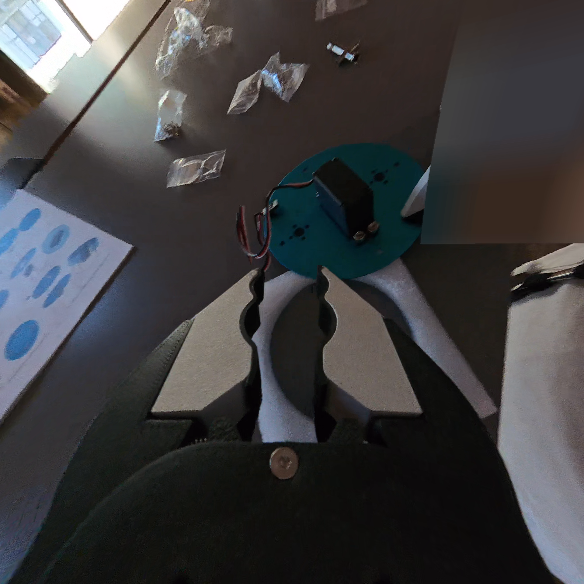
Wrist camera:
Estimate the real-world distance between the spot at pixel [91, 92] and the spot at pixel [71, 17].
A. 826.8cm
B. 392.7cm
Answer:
B
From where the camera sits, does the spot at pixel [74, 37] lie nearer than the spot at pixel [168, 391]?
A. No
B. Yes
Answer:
A
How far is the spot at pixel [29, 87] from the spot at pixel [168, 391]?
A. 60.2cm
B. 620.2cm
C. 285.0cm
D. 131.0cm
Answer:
B
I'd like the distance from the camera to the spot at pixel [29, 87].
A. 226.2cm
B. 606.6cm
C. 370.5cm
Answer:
C
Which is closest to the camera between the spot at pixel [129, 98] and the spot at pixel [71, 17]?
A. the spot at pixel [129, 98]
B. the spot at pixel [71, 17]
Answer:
A
